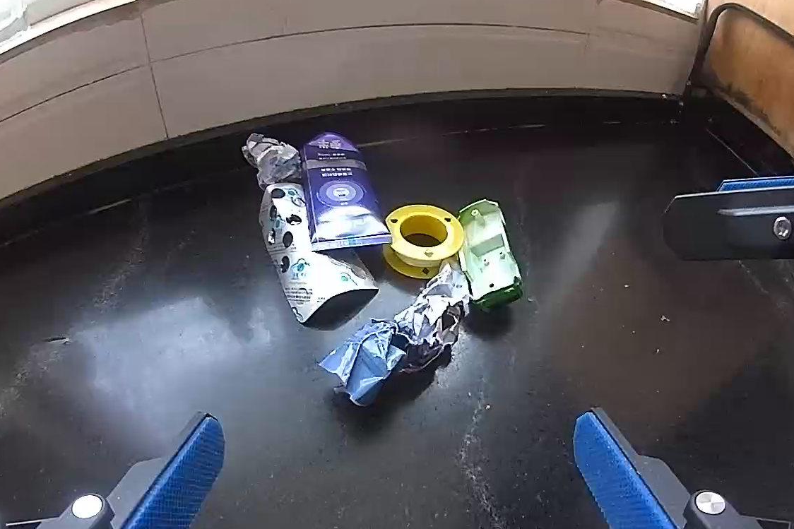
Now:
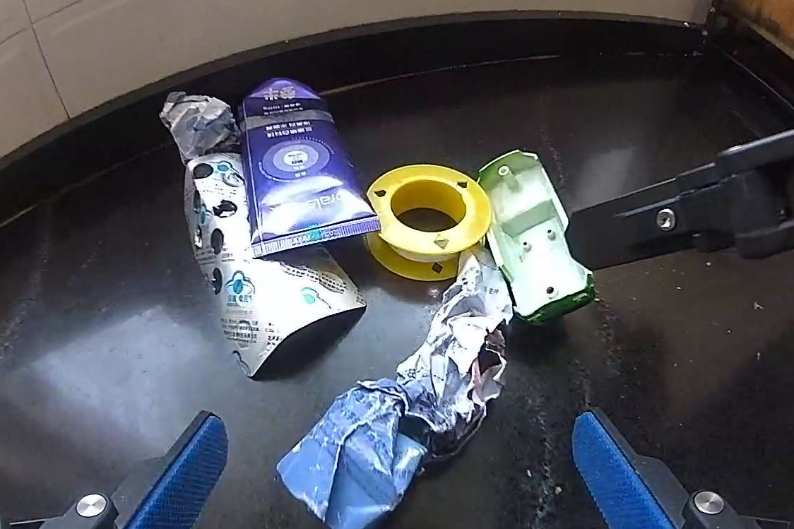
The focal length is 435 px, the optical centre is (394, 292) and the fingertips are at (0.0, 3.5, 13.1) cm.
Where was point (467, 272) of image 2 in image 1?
[443, 273]
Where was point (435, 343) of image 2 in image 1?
[417, 306]
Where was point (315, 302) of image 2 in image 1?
[348, 281]
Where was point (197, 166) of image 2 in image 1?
[274, 189]
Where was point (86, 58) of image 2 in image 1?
[189, 97]
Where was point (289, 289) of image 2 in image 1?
[332, 272]
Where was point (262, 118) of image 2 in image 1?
[317, 161]
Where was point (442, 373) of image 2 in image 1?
[419, 322]
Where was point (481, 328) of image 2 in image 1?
[446, 301]
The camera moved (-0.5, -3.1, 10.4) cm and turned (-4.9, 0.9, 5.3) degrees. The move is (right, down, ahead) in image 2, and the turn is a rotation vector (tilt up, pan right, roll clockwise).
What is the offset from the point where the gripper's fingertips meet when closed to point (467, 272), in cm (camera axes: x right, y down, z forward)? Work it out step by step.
In image 1: (443, 273)
Lens distortion: small
Without the rotation = (443, 273) rotated by (4.9, -0.9, -5.3) degrees = (433, 231)
Parallax in y = 231 - 272 = -41 px
Pixels from centre = 231 - 292 = -61 px
Depth = (focal length * move down - pixels from centre * move ahead) / parallax = (435 * (-3.1) - (-61) * 10.4) / (-41) = (-1348.5 - (-634.4)) / (-41) = -714.1 / (-41) = 17.4 cm
Right of the camera = (x - centre x) * depth / focal length = (467 - 394) * 17.4 / 435 = 2.9 cm
Down from the camera = (y - centre y) * depth / focal length = (272 - 292) * 17.4 / 435 = -0.8 cm
Offset = (right, down, depth) - fingertips = (2.9, -0.8, 17.4) - (0.0, 3.5, 13.1) = (2.9, -4.3, 4.3) cm
Would the fingertips close on that exact spot? no
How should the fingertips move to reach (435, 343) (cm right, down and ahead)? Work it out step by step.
In image 1: (417, 306)
Lens distortion: small
Without the rotation = (417, 306) rotated by (4.9, -0.9, -5.3) degrees = (410, 267)
Parallax in y = 267 - 343 = -76 px
Pixels from centre = 267 - 292 = -25 px
Depth = (focal length * move down - pixels from centre * move ahead) / parallax = (435 * (-3.1) - (-25) * 10.4) / (-76) = (-1348.5 - (-260)) / (-76) = -1088.5 / (-76) = 14.3 cm
Right of the camera = (x - centre x) * depth / focal length = (435 - 394) * 14.3 / 435 = 1.3 cm
Down from the camera = (y - centre y) * depth / focal length = (343 - 292) * 14.3 / 435 = 1.7 cm
Offset = (right, down, depth) - fingertips = (1.3, 1.7, 14.3) - (0.0, 3.5, 13.1) = (1.3, -1.8, 1.2) cm
Would the fingertips close on that exact spot? no
